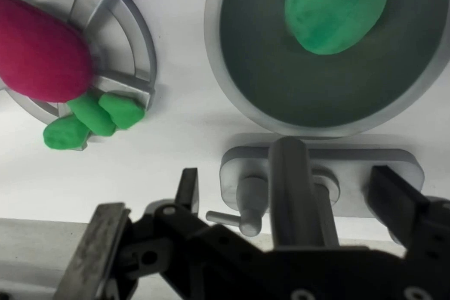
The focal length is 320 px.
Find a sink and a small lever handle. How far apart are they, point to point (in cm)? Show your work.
Sink: pixel (340, 98), depth: about 22.3 cm
Small lever handle: pixel (250, 205), depth: about 23.1 cm
Difference across the image: about 10.0 cm
Depth difference = 23.1 - 22.3 = 0.8 cm
Total distance = sqrt(difference across the image^2 + depth difference^2) = sqrt(10.0^2 + 0.8^2) = 10.0 cm
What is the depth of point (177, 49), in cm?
23.0
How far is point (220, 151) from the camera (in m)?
0.267
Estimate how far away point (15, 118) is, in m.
0.282
